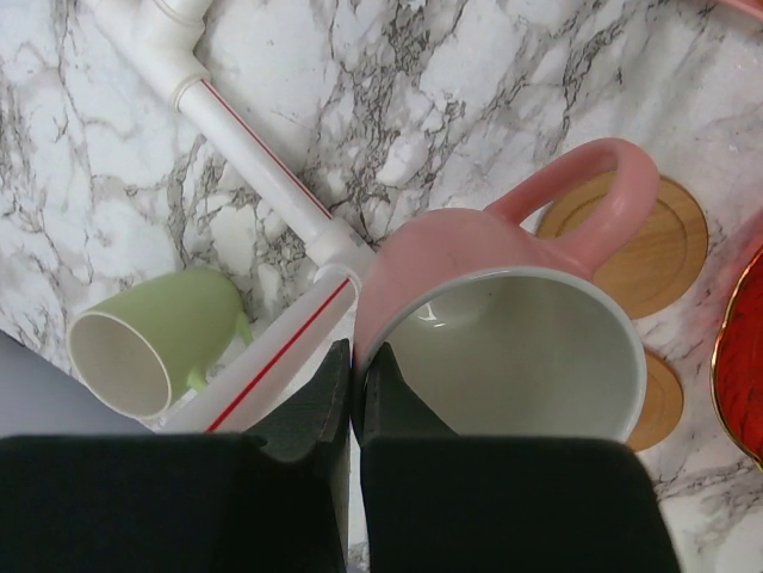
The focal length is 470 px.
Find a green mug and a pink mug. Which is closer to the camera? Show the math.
Green mug: at (173, 315), depth ≈ 30.4 cm
Pink mug: at (509, 345), depth ≈ 18.4 cm
Comparison: 18.4 < 30.4
Closer: pink mug
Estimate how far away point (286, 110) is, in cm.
29.8
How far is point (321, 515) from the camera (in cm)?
6.4
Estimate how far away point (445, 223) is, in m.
0.150
